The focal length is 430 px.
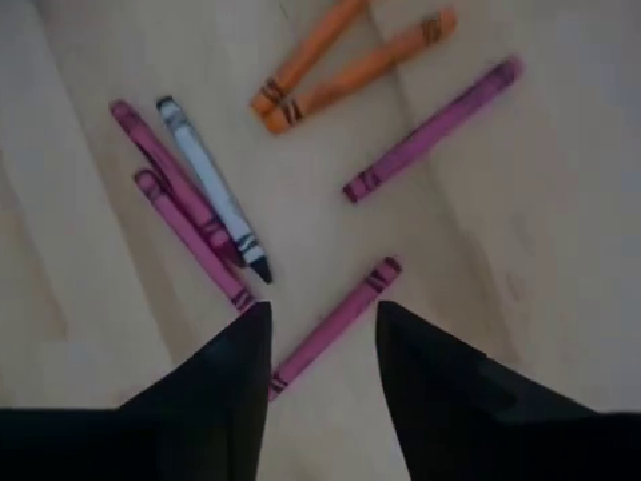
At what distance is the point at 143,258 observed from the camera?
0.19m

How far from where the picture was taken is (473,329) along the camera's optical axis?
0.18 meters

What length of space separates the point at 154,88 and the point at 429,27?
0.12 metres

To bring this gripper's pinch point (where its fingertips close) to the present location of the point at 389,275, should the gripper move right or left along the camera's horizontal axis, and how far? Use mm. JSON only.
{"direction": "right", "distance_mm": 26}

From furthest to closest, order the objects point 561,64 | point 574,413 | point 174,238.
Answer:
point 174,238 > point 561,64 > point 574,413

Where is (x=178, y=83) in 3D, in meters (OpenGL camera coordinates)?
(-0.063, 0.069, -0.186)

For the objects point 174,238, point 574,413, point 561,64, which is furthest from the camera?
point 174,238

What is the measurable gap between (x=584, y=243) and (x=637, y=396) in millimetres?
61

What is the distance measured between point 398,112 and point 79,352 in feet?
0.60

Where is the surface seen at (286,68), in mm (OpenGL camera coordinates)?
(-14, 69, -174)

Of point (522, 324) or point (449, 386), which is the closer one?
point (449, 386)

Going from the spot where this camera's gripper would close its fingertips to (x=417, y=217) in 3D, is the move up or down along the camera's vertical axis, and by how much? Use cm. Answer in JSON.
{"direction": "up", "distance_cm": 2.8}

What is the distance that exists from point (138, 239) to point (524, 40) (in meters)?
0.18

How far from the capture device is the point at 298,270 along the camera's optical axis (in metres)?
0.18

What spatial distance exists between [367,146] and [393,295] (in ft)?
0.20

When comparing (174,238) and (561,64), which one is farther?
(174,238)

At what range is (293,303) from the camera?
0.19 meters

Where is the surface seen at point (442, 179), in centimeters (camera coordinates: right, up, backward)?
(4.8, 2.4, -17.6)

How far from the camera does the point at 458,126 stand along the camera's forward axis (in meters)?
0.17

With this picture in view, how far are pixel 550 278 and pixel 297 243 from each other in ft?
0.33

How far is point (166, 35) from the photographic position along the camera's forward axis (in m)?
0.19

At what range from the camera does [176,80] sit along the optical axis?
7.33 inches

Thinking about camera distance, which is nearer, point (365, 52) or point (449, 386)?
point (449, 386)

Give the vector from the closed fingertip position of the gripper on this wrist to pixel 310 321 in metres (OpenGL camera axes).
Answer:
(-0.005, -0.015, -0.076)

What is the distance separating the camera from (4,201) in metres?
0.20

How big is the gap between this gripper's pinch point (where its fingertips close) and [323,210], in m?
0.08

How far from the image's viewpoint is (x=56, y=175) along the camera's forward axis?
197 mm
